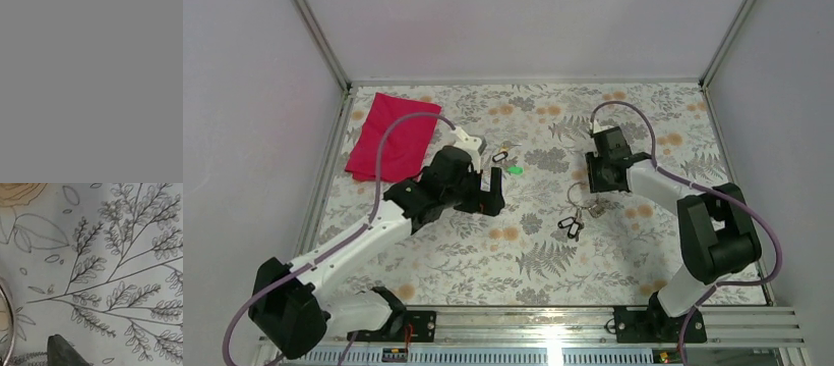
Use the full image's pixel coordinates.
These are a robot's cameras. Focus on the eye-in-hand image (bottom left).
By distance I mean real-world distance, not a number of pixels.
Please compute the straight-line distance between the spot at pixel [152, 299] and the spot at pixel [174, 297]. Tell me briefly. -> About 0.4 inches, straight-line.
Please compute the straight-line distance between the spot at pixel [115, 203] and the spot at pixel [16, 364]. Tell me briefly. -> About 3.5 inches, straight-line.
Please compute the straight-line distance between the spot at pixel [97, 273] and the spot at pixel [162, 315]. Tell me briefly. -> About 1.6 inches, straight-line.
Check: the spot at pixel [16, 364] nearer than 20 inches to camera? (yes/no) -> Yes.
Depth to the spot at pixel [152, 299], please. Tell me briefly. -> Somewhere near 7.3 inches.
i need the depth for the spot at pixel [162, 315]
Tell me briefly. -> Roughly 7.4 inches from the viewpoint.
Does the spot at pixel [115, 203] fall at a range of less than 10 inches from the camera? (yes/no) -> Yes.
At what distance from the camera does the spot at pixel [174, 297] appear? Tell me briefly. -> The camera is 7.4 inches from the spot at pixel [174, 297].
